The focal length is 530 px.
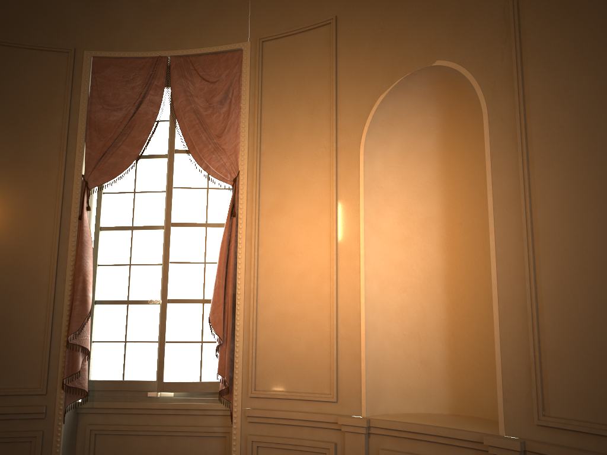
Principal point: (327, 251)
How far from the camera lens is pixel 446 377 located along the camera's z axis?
3543 millimetres

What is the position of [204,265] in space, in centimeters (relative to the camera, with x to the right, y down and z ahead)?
(-100, 11, 424)

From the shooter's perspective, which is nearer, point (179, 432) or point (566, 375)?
point (566, 375)

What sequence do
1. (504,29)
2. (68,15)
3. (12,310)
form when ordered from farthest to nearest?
(68,15), (12,310), (504,29)

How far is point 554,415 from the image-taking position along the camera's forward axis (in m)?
2.55

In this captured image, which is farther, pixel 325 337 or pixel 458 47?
pixel 325 337

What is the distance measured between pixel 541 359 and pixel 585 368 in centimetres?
23

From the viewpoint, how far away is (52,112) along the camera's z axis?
4.29 metres

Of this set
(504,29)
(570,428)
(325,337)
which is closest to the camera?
(570,428)

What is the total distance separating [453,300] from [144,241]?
255 centimetres

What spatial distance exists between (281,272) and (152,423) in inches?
63.6

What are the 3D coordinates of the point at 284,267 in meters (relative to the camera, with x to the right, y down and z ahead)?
(-0.32, 0.12, 3.86)

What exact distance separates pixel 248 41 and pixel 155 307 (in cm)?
230

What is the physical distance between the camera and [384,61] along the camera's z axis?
3659 mm

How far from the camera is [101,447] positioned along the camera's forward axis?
4.15 metres

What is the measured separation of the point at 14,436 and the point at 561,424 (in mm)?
3708

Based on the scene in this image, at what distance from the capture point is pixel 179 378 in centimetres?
409

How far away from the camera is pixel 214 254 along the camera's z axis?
426 cm

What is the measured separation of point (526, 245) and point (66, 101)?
12.3ft

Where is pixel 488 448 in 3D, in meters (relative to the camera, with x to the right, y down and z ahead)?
(0.84, 1.03, 2.75)

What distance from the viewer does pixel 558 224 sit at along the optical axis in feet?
8.61

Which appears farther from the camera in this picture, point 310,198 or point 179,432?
point 179,432

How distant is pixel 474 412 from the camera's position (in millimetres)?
3394
